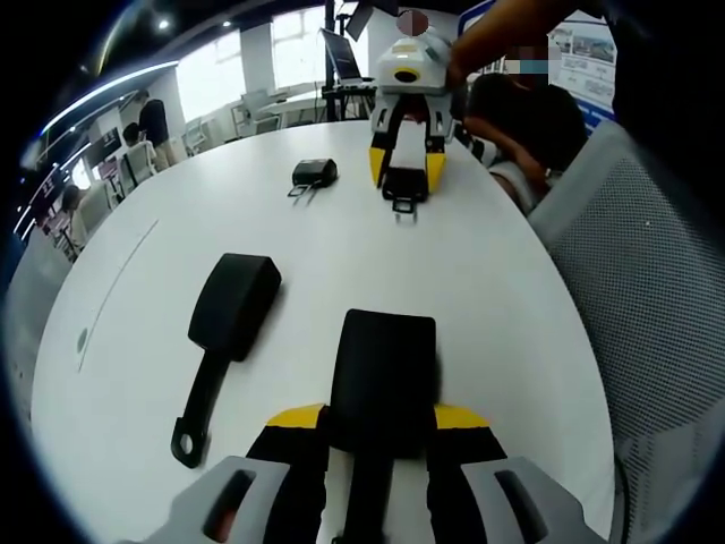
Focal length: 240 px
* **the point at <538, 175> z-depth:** 25.5 inches
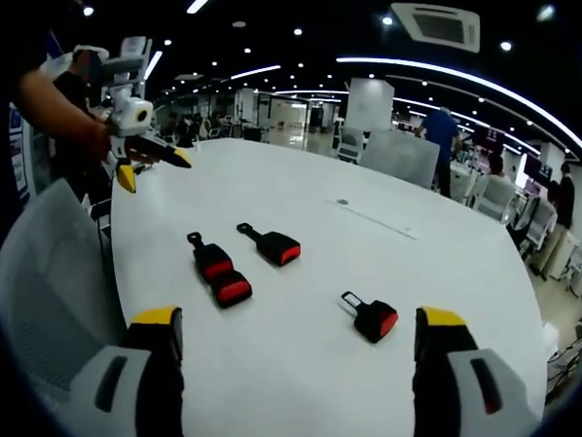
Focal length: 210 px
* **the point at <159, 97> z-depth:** 194.0 inches
